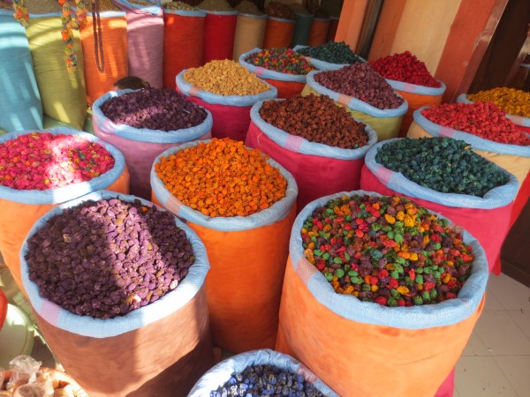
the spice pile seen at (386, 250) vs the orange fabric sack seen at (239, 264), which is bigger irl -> the orange fabric sack
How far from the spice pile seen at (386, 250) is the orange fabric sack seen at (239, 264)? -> about 0.45m
